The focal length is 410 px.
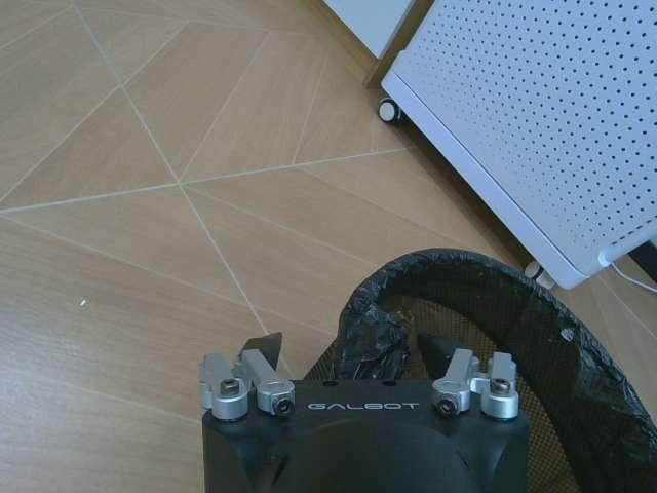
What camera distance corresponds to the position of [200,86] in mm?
685

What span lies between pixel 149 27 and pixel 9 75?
0.912 feet

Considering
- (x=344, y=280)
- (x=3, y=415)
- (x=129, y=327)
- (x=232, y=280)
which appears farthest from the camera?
(x=344, y=280)

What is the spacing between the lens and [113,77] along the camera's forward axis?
0.604 metres

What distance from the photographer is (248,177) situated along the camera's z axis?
0.609 meters

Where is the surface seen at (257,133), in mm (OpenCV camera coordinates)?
(-125, -202, 680)

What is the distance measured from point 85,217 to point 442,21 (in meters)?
0.680

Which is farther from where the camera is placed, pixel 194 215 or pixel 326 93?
pixel 326 93

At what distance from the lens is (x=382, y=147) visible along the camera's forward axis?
2.722 ft

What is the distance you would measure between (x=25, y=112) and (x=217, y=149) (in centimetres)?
23.9

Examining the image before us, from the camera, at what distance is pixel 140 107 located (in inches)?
23.33

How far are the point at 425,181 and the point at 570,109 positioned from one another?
0.923 feet

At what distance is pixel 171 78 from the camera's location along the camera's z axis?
0.664 metres

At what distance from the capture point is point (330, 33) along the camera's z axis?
3.303ft

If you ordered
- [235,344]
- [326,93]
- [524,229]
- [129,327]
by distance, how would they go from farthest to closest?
[326,93]
[524,229]
[235,344]
[129,327]

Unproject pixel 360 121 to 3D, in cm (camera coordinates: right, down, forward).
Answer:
(6.3, -27.7, 85.3)

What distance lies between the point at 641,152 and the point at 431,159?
0.389m

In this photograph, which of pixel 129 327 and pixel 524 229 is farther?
pixel 524 229

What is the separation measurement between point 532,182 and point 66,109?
725 mm

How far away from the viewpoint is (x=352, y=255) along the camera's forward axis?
24.12 inches

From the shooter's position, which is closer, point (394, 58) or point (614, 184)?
point (614, 184)

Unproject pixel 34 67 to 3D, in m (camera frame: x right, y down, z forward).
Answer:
(-0.408, -0.255, 0.548)

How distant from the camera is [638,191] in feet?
1.944
